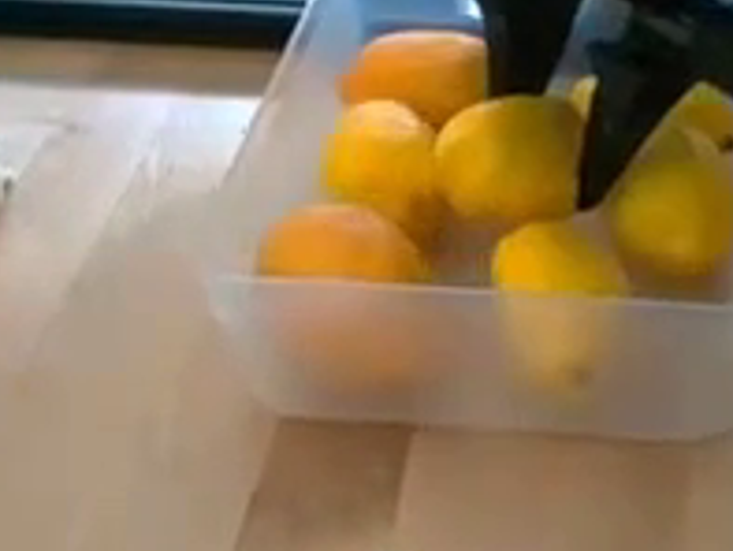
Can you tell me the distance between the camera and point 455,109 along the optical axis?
0.50 meters

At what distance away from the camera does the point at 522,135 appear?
1.418 ft

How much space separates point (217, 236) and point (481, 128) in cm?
9.9

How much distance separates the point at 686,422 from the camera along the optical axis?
15.16 inches

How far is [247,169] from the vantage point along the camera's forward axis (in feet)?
1.47

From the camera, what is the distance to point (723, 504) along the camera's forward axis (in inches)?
14.61

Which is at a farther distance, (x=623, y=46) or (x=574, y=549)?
(x=623, y=46)

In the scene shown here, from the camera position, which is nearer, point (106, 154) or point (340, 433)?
point (340, 433)

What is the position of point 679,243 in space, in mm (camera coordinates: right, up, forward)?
(111, 12, 419)

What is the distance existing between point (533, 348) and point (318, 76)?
185 mm

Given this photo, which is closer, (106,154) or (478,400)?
(478,400)

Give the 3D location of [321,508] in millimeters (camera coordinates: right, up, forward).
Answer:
(-13, -74, 389)

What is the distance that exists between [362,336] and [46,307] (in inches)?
5.85

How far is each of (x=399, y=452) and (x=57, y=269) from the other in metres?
0.17

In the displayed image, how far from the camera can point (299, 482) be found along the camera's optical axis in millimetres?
399

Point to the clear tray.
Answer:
(277, 348)

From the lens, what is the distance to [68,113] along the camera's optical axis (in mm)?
584

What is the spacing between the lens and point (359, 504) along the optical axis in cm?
38.9
